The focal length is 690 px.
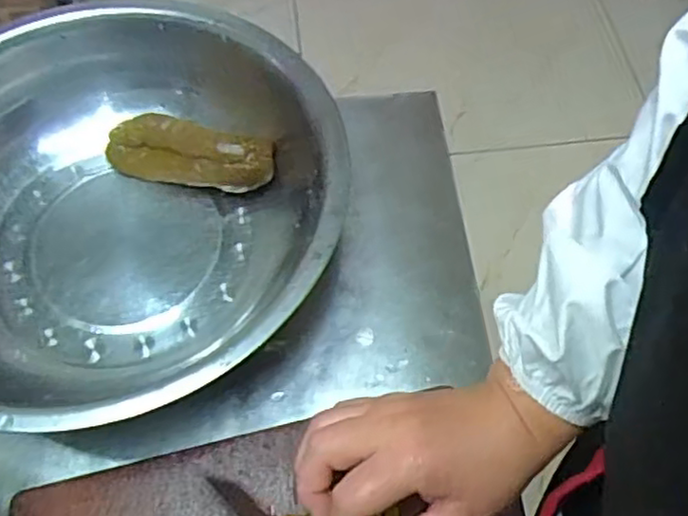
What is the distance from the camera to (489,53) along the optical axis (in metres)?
1.883

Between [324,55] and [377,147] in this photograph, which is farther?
[324,55]

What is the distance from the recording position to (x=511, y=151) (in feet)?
4.984

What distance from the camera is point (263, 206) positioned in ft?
1.744

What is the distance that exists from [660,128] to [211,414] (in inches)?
12.42

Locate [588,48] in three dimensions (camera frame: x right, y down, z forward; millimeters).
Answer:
(660, -564, 1856)

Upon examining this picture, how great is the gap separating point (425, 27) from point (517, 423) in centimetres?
167.6

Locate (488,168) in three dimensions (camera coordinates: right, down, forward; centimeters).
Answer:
(31.2, -19.4, 149.1)

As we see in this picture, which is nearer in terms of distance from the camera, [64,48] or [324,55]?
[64,48]

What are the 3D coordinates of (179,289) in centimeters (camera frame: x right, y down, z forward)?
(-12.0, 2.3, 50.3)

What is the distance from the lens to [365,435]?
35.8 centimetres

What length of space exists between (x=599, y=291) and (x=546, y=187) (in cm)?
119.7

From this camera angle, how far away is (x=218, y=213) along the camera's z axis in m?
0.531

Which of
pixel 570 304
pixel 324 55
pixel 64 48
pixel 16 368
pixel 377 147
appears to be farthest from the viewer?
pixel 324 55

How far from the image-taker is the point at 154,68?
20.40 inches

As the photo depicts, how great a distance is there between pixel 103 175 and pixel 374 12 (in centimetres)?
142.7

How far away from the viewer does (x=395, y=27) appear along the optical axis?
184.5cm

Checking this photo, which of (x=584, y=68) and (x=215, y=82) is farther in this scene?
(x=584, y=68)

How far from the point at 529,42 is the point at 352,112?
4.796 ft

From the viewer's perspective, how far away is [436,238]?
527mm

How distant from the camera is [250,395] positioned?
1.519 ft

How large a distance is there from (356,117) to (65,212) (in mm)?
248

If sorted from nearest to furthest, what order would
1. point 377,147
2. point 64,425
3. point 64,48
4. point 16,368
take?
point 64,425, point 16,368, point 64,48, point 377,147
